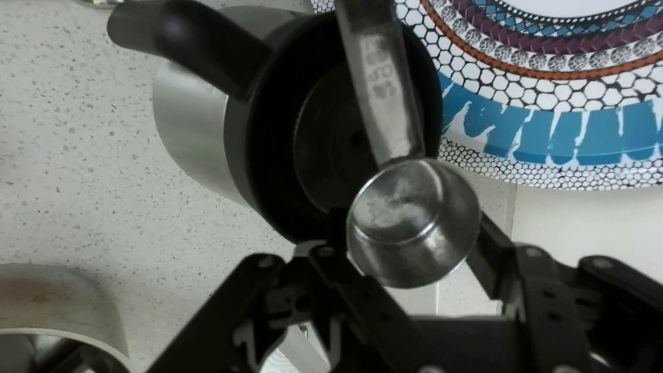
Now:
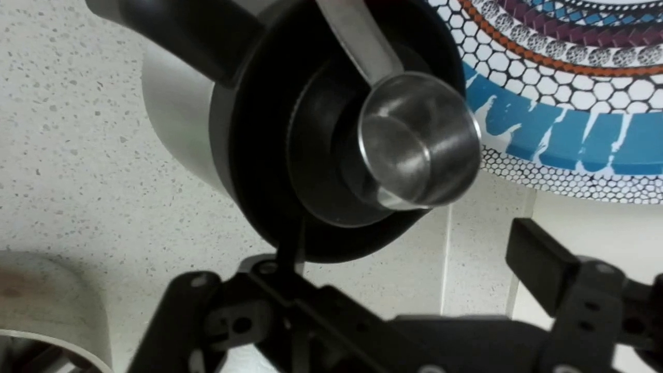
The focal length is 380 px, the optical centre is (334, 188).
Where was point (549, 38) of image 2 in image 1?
[513, 49]
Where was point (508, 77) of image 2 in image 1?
[481, 85]
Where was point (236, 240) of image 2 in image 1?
[240, 248]
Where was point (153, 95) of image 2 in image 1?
[165, 113]
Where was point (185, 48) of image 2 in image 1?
[206, 69]
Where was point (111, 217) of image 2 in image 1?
[124, 230]
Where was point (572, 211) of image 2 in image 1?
[550, 205]
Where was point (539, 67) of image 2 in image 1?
[507, 74]
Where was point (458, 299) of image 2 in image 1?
[451, 298]
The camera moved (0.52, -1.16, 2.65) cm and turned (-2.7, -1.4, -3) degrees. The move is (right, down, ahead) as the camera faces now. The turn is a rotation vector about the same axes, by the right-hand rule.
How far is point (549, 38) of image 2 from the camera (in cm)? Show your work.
Same point in image 1: (513, 49)
Lens distortion: small
With the camera's turn undone = (513, 49) rotated by (2.7, 1.4, 3) degrees = (536, 37)
Shift in x = 536 - 549 = -13 px
Pixels from centre = 536 - 334 = 202 px
Depth = (focal length × move right - pixels from centre × move ahead) / shift = (380 × 0.52 - 202 × 2.65) / (-13) = (197.6 - 535.3) / (-13) = -337.7 / (-13) = 26.0 cm
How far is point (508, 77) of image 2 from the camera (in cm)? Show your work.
Same point in image 1: (481, 85)
Lens distortion: small
With the camera's turn undone = (481, 85) rotated by (2.7, 1.4, 3) degrees = (500, 73)
Shift in x = 500 - 508 = -8 px, too small to triangulate
Depth ≈ 27.3 cm
